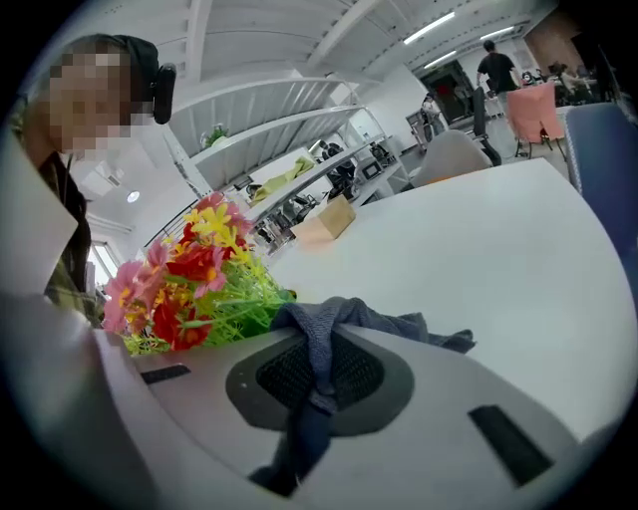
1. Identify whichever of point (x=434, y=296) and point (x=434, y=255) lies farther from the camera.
Point (x=434, y=255).
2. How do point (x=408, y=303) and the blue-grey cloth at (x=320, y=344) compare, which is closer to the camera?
The blue-grey cloth at (x=320, y=344).
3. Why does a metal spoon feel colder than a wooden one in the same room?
Metal conducts heat away from your hand faster than wood does.
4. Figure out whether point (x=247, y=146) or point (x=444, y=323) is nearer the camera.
Point (x=444, y=323).
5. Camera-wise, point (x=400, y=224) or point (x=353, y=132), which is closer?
Point (x=400, y=224).
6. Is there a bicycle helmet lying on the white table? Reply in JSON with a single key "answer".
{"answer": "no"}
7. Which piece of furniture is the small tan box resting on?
The white table
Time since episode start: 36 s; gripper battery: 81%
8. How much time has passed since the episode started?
36 seconds have passed since the episode started.
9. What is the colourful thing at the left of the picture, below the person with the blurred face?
A bunch of artificial-looking flowers
